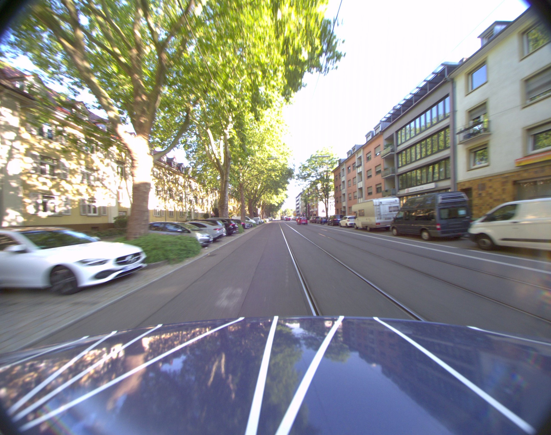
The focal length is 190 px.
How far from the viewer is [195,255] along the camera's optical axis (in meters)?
8.66

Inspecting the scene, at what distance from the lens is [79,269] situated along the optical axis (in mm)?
4166

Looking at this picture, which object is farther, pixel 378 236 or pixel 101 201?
pixel 101 201

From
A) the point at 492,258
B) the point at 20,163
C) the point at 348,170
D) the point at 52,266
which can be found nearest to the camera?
the point at 52,266

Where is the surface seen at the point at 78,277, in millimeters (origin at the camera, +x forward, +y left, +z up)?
(4062, 4164, -1210)

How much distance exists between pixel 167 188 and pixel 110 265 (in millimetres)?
30828

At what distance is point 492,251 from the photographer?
782 cm

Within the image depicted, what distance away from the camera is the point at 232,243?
1357cm

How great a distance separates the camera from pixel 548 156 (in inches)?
434

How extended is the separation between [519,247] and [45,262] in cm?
1388

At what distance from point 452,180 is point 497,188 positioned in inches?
137

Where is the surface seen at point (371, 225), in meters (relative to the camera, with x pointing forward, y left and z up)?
(17.48, -8.57, -0.49)

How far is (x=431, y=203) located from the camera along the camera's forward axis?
10.8 m

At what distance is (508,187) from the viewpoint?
13140mm

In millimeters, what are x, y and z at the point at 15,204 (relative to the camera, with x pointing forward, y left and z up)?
(12819, 17284, 1017)

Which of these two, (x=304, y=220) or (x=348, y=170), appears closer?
(x=304, y=220)

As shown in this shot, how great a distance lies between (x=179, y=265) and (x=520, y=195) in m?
20.9

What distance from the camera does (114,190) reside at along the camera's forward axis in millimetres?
20843

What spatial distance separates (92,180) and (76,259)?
2049 cm

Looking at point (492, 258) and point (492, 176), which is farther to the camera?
point (492, 176)

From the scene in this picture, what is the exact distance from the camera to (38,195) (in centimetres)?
1423

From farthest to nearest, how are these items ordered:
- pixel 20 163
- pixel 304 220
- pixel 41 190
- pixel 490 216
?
pixel 304 220
pixel 41 190
pixel 20 163
pixel 490 216

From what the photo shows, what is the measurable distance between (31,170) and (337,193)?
49.0 meters
